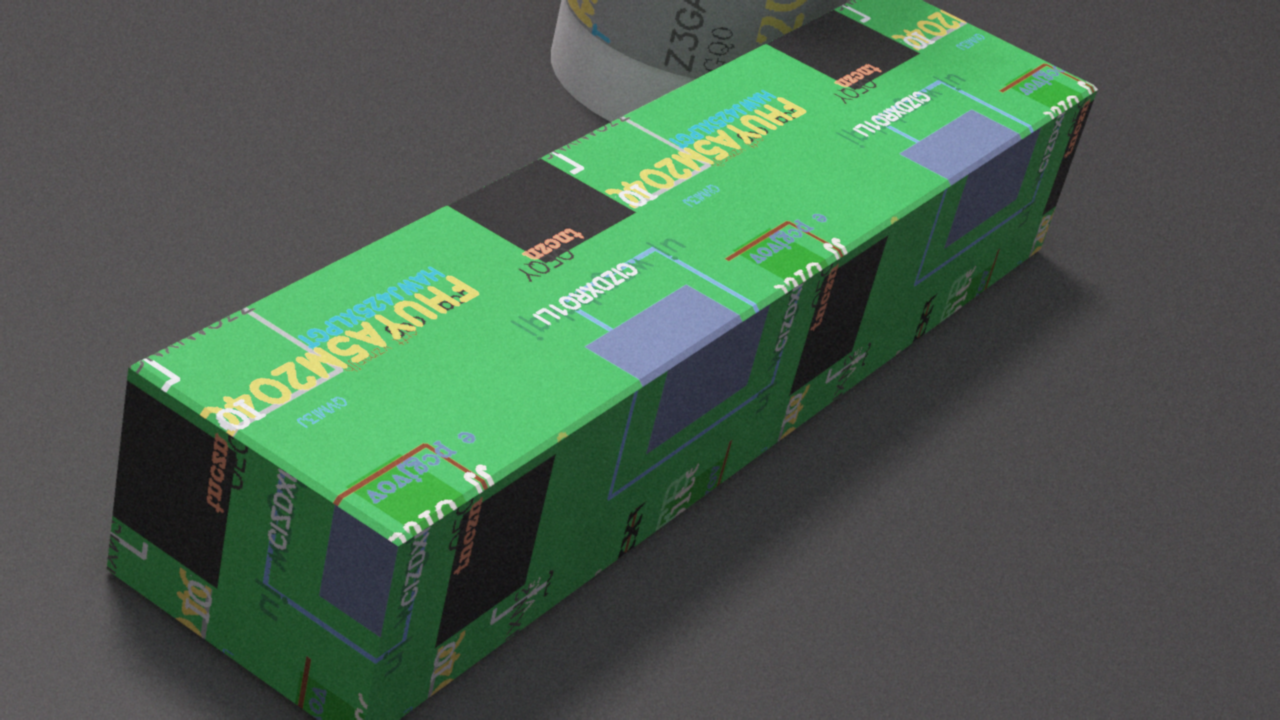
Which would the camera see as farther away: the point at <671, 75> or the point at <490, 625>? the point at <671, 75>
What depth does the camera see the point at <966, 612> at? 37.9 cm
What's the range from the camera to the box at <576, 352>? 34.8 cm
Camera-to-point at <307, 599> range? 32.2 cm
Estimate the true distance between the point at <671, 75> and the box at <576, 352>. 13.5 cm
